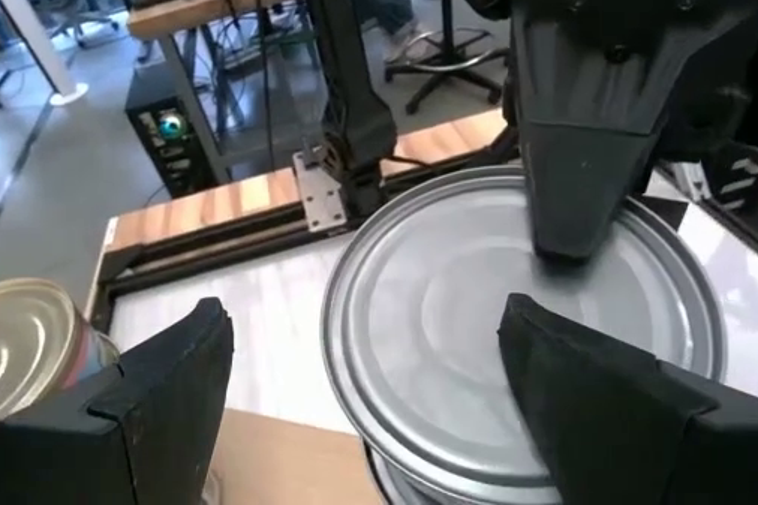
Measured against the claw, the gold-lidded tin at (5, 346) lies left.
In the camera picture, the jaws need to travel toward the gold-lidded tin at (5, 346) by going down.
